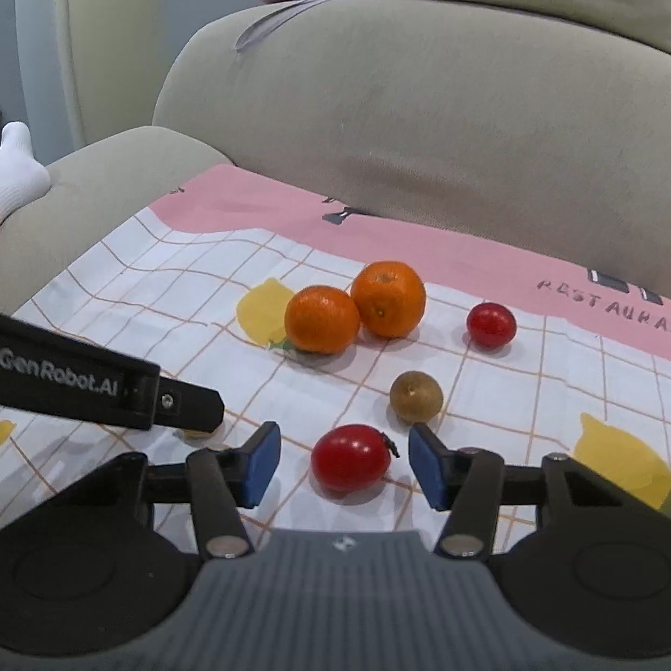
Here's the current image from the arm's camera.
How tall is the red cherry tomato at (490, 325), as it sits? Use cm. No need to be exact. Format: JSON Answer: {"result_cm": 2}
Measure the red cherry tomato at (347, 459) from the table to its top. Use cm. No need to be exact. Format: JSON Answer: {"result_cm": 2}
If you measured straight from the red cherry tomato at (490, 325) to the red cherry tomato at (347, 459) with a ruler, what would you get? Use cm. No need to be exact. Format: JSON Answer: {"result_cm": 13}
